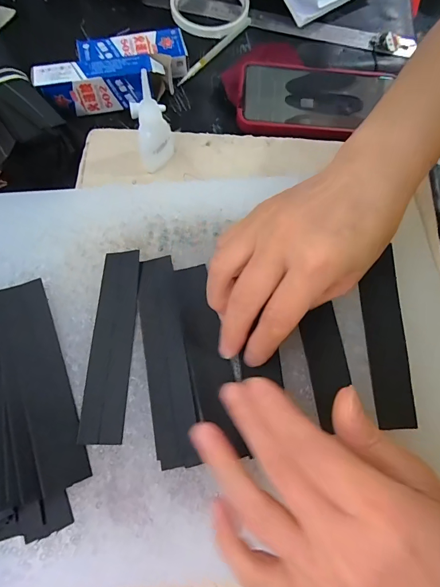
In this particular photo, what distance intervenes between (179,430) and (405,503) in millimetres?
121

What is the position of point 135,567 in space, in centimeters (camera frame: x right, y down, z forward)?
(-4.6, 14.8, 18.7)

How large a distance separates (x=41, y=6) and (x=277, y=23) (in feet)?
0.990

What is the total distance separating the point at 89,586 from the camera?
18.3 cm

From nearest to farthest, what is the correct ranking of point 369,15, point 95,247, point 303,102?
point 95,247 < point 303,102 < point 369,15

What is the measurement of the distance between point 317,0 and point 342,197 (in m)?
0.335

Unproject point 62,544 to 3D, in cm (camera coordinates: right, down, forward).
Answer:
(-8.7, 13.8, 19.0)

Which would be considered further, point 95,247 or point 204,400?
point 95,247

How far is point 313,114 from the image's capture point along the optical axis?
33.3 cm

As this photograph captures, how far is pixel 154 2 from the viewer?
0.395 m

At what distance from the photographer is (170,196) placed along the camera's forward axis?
262 millimetres

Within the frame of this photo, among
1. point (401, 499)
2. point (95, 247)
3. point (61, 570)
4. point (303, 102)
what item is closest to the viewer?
point (401, 499)

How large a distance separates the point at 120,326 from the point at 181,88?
10.41 inches

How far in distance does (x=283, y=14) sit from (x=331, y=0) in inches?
2.24

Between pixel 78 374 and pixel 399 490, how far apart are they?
0.604ft

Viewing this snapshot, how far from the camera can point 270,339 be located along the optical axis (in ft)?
0.643

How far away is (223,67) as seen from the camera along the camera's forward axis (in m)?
0.365

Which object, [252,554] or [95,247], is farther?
[95,247]

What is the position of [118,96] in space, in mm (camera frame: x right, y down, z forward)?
(-97, -188, 329)

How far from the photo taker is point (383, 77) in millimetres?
353

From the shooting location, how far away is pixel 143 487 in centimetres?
19.9

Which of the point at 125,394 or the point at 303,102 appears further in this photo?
the point at 303,102

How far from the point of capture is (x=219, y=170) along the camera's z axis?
0.293 meters
